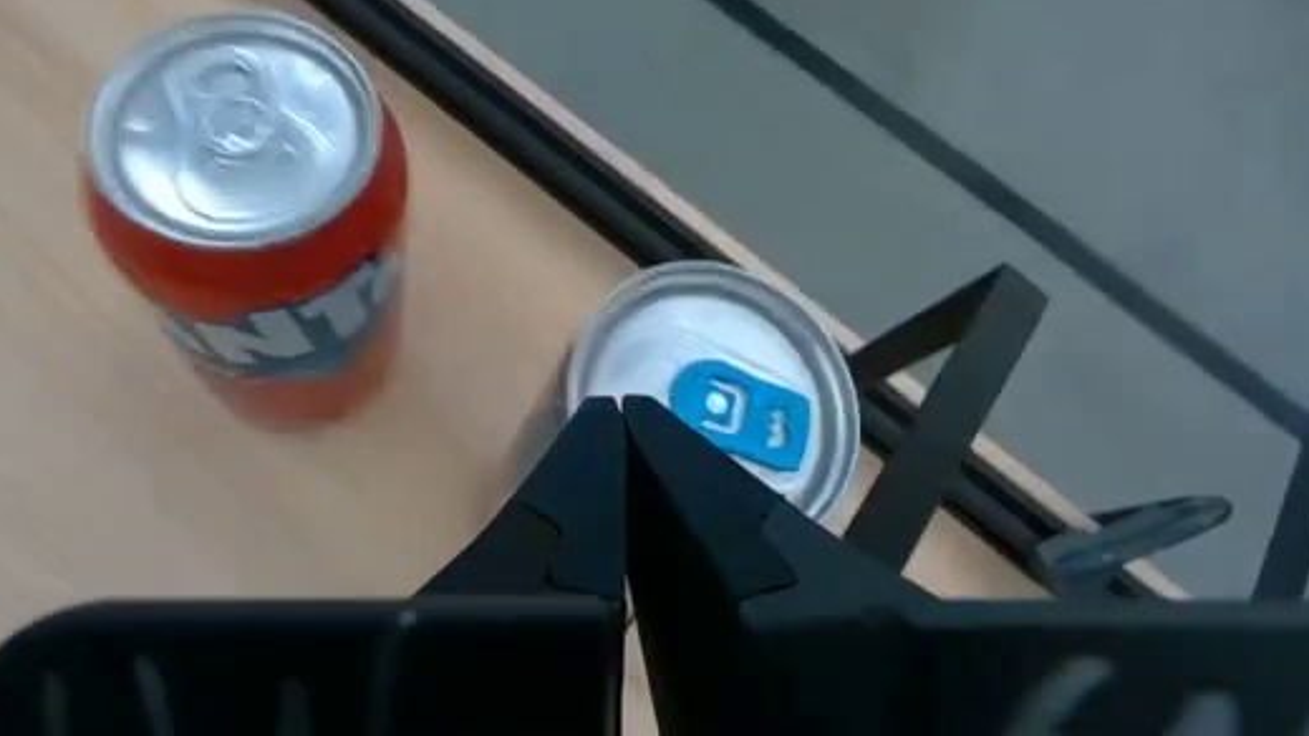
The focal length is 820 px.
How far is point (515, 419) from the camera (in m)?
0.269
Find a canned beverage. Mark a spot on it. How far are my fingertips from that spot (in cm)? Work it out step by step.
Where the fingertips would meet: at (633, 426), depth ≈ 10.9 cm
Canned beverage: at (245, 155), depth ≈ 15.5 cm
Ahead = object depth - fingertip depth = 15.5 - 10.9 = 4.6 cm
Right of the fingertips ≈ -6.9 cm
Down from the fingertips ≈ -4.4 cm
Distance = √(ahead² + right² + down²) = √(4.6² + (-6.9)² + (-4.4)²) = 9.4 cm
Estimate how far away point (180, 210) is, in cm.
14.9
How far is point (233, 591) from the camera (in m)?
0.233
